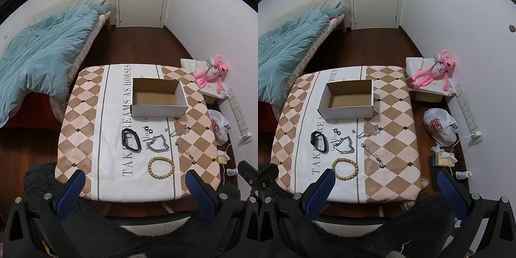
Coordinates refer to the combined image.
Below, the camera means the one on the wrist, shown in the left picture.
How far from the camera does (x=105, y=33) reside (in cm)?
164.8

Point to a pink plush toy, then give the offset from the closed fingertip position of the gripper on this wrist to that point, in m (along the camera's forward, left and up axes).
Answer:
(214, 72), offset (0.601, -0.673, 0.511)

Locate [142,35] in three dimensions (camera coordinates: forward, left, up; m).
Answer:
(1.575, -0.205, 1.558)

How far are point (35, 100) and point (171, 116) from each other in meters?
0.630

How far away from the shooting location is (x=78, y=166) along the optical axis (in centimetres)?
34.7

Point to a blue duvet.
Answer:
(34,65)

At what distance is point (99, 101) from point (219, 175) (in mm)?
519

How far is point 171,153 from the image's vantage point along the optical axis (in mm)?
359

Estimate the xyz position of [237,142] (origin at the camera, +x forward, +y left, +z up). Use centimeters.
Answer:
(65.1, -81.9, -8.8)

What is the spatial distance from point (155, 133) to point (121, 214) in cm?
59.7

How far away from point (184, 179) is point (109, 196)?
230mm

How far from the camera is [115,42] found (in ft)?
4.783

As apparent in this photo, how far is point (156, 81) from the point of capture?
1.336ft

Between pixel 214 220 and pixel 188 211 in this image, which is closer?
pixel 214 220

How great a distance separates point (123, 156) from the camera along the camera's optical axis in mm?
359

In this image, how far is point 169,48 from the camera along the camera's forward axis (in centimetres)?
138.6

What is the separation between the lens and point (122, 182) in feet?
1.073

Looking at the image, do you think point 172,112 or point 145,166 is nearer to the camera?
point 145,166

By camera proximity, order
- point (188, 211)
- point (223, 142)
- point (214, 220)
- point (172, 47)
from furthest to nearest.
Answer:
1. point (172, 47)
2. point (223, 142)
3. point (188, 211)
4. point (214, 220)
